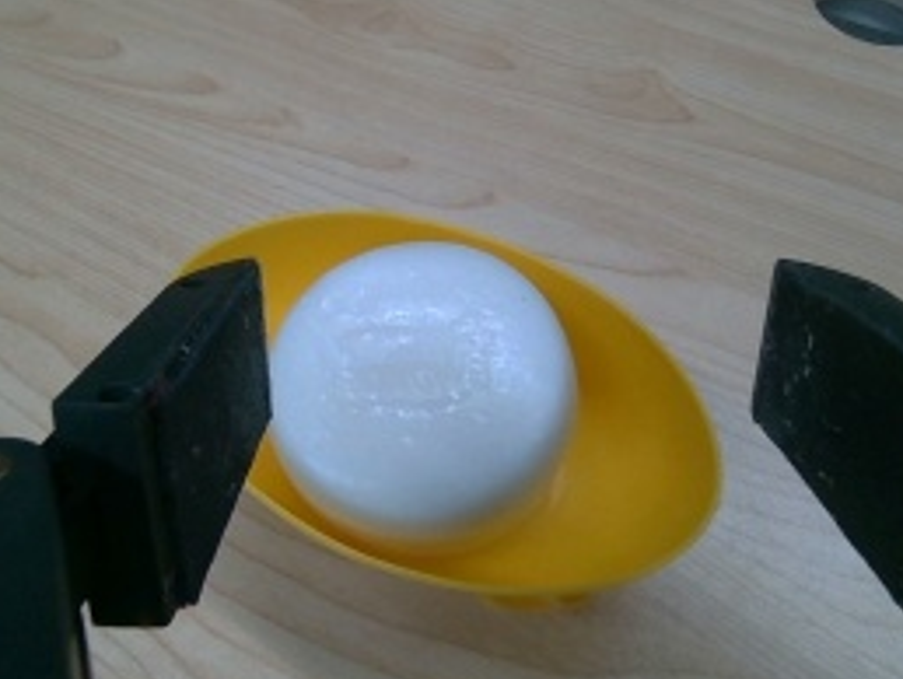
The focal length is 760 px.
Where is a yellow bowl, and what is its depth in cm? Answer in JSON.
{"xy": [628, 505], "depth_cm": 16.0}
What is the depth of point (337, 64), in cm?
29.2
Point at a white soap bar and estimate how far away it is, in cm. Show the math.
Pixel: (421, 365)
Endpoints: (423, 243), (423, 547)
Apparent size = 547 − 243 = 304 px
True size ≈ 6.4 cm
Depth = focal length × true size ÷ apparent size = 760 × 6.4 ÷ 304 = 16.0 cm
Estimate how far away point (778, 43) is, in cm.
28.6
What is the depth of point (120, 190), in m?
0.265
